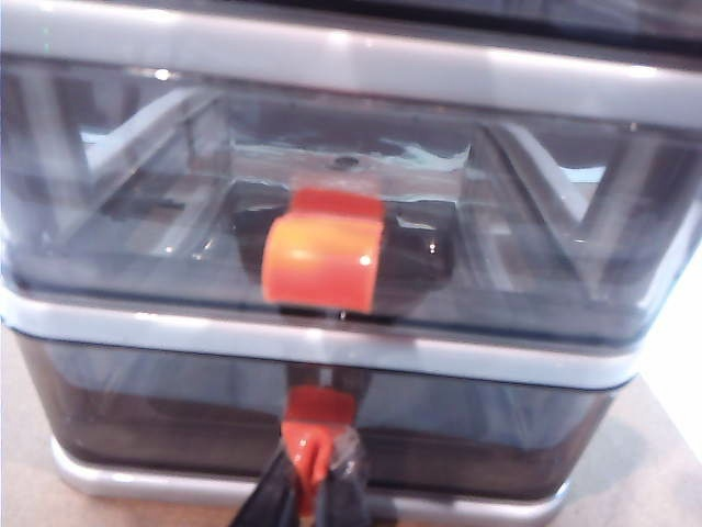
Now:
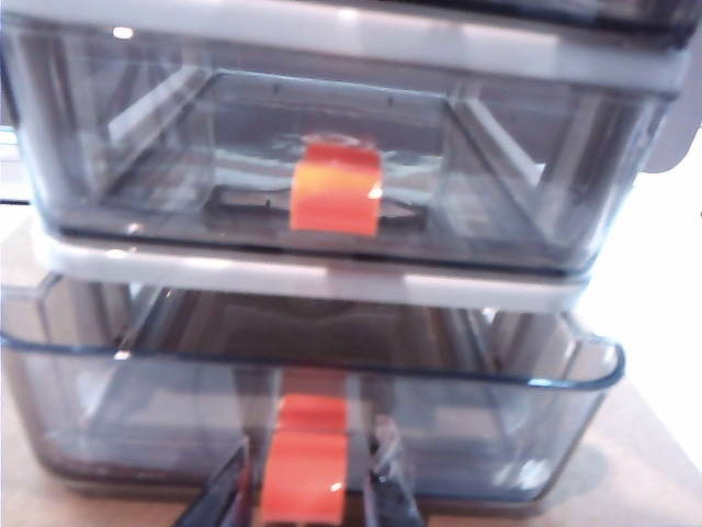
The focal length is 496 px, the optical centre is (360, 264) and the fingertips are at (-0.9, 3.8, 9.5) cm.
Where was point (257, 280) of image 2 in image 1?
[240, 341]
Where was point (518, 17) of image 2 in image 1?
[552, 35]
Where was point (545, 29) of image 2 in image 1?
[587, 49]
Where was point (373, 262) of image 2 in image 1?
[379, 325]
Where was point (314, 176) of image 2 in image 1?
[294, 235]
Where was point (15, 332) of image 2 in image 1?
out of view
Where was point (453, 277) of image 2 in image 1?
[474, 345]
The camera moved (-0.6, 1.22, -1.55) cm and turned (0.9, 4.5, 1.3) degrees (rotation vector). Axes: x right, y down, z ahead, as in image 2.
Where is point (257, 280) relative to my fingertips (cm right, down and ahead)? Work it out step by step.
Same point in image 1: (240, 341)
Lens distortion: small
Without the rotation = (240, 341) rotated by (-0.9, -4.5, -1.3) degrees = (199, 354)
Shift in y = 354 − 280 = 74 px
Pixels from centre = 354 − 264 = 90 px
Depth = (focal length × move down − pixels from centre × move ahead) / shift = (496 × 1.22 − 90 × (-1.55)) / 74 = (605.12 − (-139.5)) / 74 = 744.62 / 74 = 10.1 cm
Right of the camera = (x − centre x) × depth / focal length = (257 − 360) × 10.1 / 496 = -2.1 cm
Down from the camera = (y − centre y) × depth / focal length = (280 − 264) × 10.1 / 496 = 0.3 cm
From the fingertips = (right, down, depth) − fingertips = (-2.1, 0.3, 10.1) − (-0.9, 3.8, 9.5) = (-1.2, -3.5, 0.6) cm
Is that point where the fingertips would close? no
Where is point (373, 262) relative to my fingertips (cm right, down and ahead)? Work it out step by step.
Same point in image 1: (379, 325)
Lens distortion: small
Without the rotation = (379, 325) rotated by (-0.9, -4.5, -1.3) degrees = (341, 333)
Shift in y = 333 − 262 = 71 px
Pixels from centre = 333 − 264 = 69 px
Depth = (focal length × move down − pixels from centre × move ahead) / shift = (496 × 1.22 − 69 × (-1.55)) / 71 = (605.12 − (-106.95)) / 71 = 712.07 / 71 = 10.0 cm
Right of the camera = (x − centre x) × depth / focal length = (373 − 360) × 10.0 / 496 = 0.3 cm
Down from the camera = (y − centre y) × depth / focal length = (262 − 264) × 10.0 / 496 = 0.0 cm
From the fingertips = (right, down, depth) − fingertips = (0.3, 0.0, 10.0) − (-0.9, 3.8, 9.5) = (1.2, -3.8, 0.5) cm
Is that point where the fingertips would close? no
